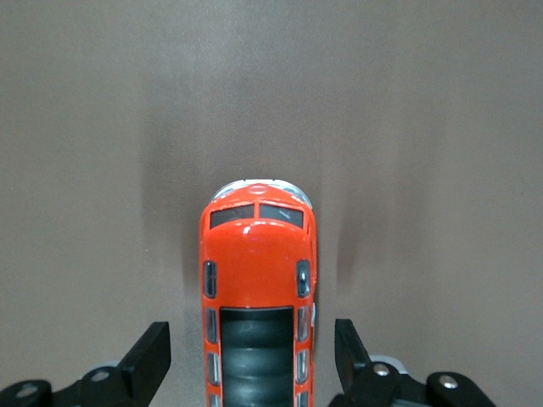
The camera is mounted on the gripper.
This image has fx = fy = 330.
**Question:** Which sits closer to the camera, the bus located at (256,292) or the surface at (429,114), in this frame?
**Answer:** The bus located at (256,292) is closest.

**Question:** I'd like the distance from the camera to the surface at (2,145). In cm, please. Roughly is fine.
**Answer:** 16 centimetres.

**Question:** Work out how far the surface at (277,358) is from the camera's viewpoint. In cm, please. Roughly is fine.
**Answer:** It's about 12 centimetres away.

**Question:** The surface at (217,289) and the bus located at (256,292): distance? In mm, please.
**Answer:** Just about 15 millimetres.

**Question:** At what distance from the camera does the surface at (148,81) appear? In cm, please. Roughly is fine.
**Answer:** Estimated at 16 centimetres.

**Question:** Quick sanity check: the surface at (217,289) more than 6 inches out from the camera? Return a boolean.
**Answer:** false

